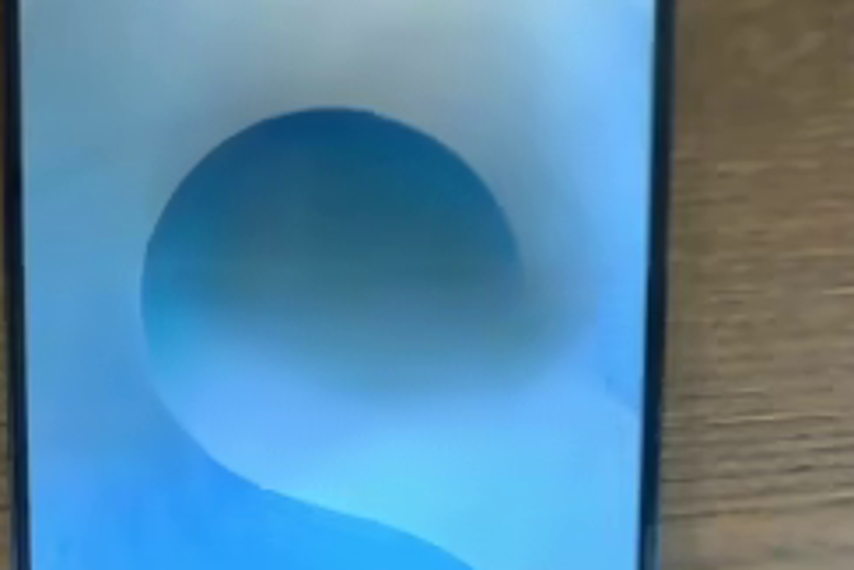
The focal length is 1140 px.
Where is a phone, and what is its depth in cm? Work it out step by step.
Location: (341, 54)
Opposite edges: (12, 360), (659, 360)
Span in the image = 659 - 12 = 647 px
Real span ≈ 7.7 cm
Depth = focal length · real span / span in the image = 1140 · 7.7 / 647 = 13.6 cm
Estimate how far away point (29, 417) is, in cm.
13.7
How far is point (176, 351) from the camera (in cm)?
13.5
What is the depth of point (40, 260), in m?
0.135
